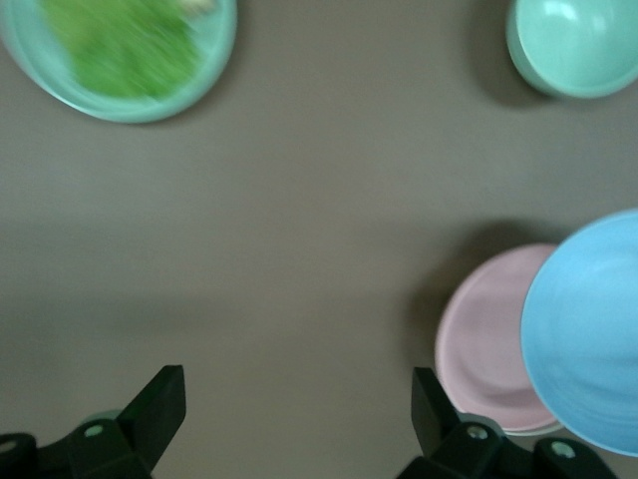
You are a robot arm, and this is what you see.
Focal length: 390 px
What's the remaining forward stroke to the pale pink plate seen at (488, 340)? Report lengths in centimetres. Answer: Estimated 22.9cm.
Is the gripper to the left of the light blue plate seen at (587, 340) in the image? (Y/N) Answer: Y.
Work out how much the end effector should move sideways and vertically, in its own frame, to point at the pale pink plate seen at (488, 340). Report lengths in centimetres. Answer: Shift 18.2cm right and 5.8cm down.
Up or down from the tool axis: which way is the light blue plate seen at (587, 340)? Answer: It's down in the gripper's frame.
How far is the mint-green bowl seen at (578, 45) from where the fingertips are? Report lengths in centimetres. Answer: roughly 41.5cm
